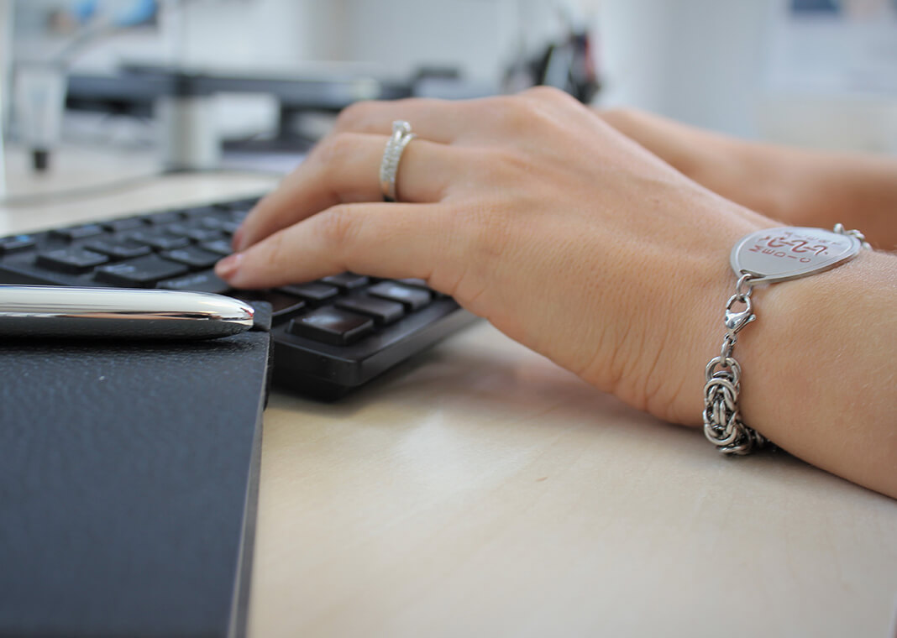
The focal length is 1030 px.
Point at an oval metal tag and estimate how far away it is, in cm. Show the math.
Pixel: (791, 253)
Endpoints: (729, 259), (861, 246)
Apparent size = sqrt((861 - 729)^2 + (259 - 246)^2) = 133 px
Real size ≈ 2.9 cm
Distance = focal length * real size / apparent size = 1030 * 2.9 / 133 = 22.5 cm
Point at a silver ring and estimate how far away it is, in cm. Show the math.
Pixel: (394, 158)
Endpoints: (383, 200), (403, 120)
Apparent size = sqrt((403 - 383)^2 + (200 - 120)^2) = 82 px
Real size ≈ 2.1 cm
Distance = focal length * real size / apparent size = 1030 * 2.1 / 82 = 26.4 cm
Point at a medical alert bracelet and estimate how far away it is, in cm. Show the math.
Pixel: (752, 273)
Endpoints: (708, 437), (803, 227)
Apparent size = sqrt((803 - 708)^2 + (437 - 227)^2) = 230 px
Real size ≈ 4.9 cm
Distance = focal length * real size / apparent size = 1030 * 4.9 / 230 = 21.9 cm
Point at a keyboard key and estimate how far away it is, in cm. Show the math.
Pixel: (139, 271)
Endpoints: (93, 276), (186, 267)
Apparent size = sqrt((186 - 93)^2 + (276 - 267)^2) = 93 px
Real size ≈ 2.2 cm
Distance = focal length * real size / apparent size = 1030 * 2.2 / 93 = 24.4 cm
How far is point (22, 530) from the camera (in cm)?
14.6
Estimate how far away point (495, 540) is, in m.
0.17
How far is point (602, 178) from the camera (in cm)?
25.9
